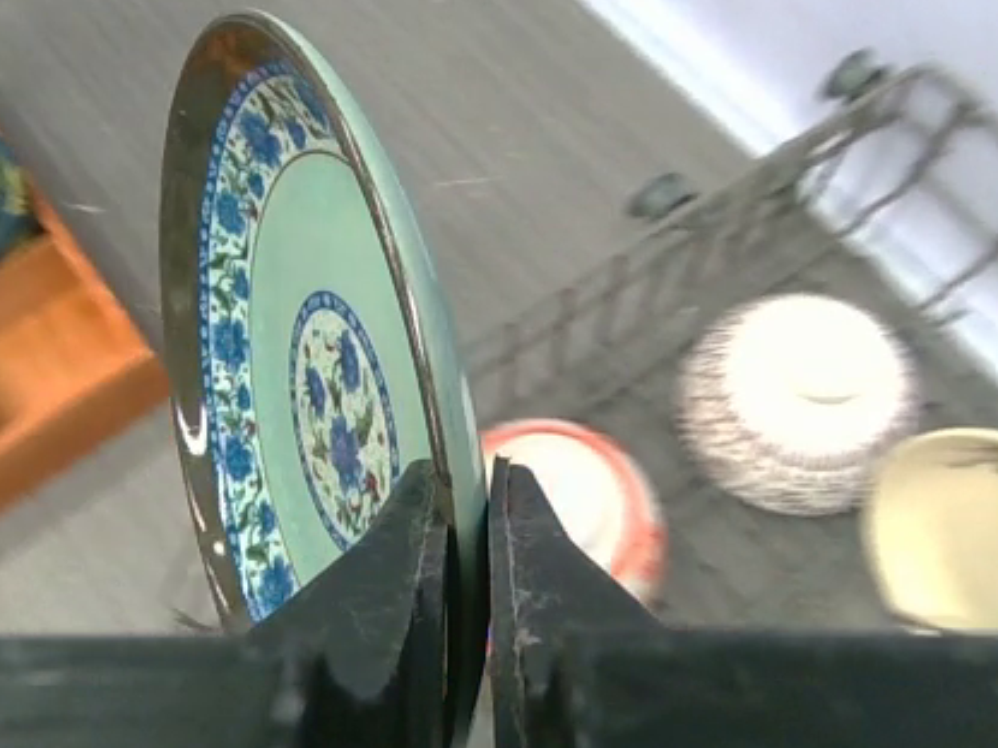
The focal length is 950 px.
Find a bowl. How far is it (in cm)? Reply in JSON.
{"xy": [797, 388], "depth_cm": 41.1}
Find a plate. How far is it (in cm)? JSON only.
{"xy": [994, 527], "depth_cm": 38.2}
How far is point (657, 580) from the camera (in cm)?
44.0
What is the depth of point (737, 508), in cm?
45.5
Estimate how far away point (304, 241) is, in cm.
18.6
